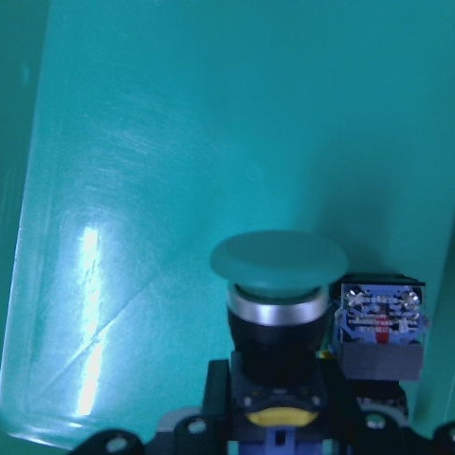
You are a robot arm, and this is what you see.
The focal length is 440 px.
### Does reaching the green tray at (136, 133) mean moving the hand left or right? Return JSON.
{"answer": "left"}

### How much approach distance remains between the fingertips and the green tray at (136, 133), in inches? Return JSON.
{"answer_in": 1.8}

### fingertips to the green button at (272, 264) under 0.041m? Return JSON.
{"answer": false}

